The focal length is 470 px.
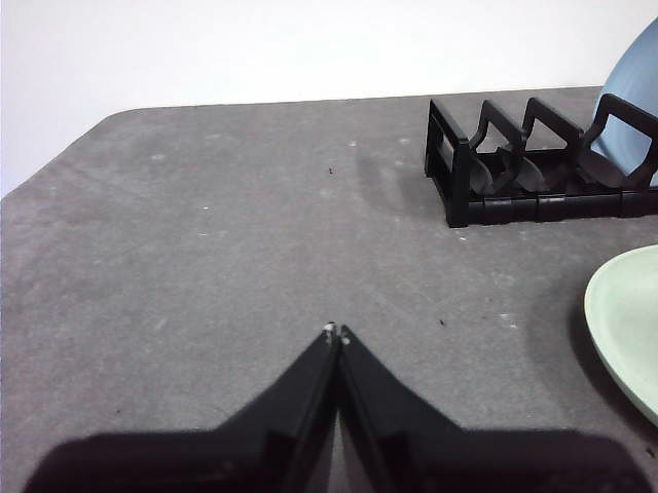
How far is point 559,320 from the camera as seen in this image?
303mm

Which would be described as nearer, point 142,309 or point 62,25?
point 142,309

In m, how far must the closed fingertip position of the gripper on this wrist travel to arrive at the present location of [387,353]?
0.159

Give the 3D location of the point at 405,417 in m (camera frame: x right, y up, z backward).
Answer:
(0.012, -0.030, -0.082)

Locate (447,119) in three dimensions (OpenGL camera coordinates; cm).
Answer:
(9.7, 11.2, -40.9)

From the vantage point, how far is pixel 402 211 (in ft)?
1.425

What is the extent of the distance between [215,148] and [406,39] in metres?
0.345

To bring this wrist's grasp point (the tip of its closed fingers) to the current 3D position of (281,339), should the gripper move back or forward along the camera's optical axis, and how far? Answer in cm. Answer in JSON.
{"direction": "forward", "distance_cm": 16.5}

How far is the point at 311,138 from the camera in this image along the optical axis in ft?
1.989

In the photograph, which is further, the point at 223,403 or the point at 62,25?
the point at 62,25

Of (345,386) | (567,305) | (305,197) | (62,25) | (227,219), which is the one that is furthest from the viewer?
(62,25)

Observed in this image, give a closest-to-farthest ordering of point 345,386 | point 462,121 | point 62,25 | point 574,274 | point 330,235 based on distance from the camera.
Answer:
point 345,386 → point 574,274 → point 330,235 → point 462,121 → point 62,25

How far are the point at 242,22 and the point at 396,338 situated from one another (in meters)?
0.587

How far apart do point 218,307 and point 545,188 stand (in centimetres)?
30.2

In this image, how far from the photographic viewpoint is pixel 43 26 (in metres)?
0.686

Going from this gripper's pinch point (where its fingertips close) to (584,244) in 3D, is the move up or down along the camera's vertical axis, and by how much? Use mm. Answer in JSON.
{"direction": "up", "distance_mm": 29}

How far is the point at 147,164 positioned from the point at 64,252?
0.185m

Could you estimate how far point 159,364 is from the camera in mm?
284

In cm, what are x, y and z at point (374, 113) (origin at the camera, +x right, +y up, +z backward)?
(5.5, 19.5, -67.9)

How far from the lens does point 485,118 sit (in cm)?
46.0

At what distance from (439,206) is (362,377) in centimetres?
35.8

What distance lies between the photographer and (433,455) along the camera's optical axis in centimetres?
5.3

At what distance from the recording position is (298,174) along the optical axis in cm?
51.3

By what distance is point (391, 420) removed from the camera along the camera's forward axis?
0.265 feet

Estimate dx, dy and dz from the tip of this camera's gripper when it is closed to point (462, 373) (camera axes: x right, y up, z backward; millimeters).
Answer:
(72, -46, -137)

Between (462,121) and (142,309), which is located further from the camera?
(462,121)

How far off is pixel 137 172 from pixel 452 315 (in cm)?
39.7
